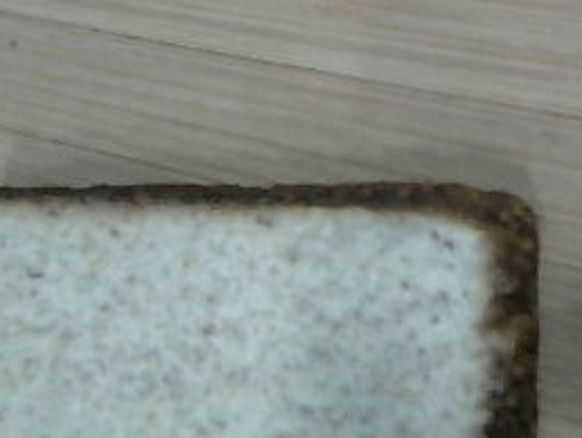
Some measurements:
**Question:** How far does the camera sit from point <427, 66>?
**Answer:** 172 millimeters

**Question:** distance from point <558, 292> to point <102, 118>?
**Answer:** 94 millimeters

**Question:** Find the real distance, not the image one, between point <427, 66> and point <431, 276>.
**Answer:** 38 millimeters

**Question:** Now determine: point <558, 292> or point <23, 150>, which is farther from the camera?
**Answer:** point <23, 150>

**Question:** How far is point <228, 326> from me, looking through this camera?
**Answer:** 172 millimeters

